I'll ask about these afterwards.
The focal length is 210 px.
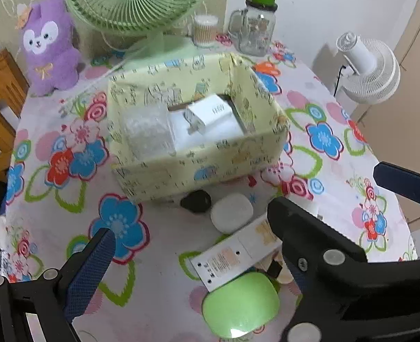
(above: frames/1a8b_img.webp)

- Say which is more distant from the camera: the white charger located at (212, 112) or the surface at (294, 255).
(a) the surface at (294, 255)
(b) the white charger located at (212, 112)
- b
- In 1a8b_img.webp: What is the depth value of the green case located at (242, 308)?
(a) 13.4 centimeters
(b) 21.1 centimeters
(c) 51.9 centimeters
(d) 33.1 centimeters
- b
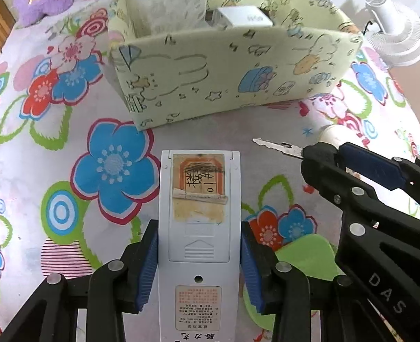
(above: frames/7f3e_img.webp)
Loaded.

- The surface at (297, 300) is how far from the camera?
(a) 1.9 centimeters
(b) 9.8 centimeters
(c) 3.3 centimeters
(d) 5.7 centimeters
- d
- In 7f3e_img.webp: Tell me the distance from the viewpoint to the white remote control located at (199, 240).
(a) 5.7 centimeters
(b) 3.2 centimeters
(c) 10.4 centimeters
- c
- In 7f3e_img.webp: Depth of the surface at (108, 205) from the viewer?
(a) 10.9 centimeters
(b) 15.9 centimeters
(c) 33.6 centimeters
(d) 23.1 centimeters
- b
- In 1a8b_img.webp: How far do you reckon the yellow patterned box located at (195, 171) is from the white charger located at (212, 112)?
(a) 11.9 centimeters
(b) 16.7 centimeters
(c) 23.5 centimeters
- a
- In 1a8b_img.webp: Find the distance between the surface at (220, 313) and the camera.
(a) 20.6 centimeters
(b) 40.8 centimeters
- a
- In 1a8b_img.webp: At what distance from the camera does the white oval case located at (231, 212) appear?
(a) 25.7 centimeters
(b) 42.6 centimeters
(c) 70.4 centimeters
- a
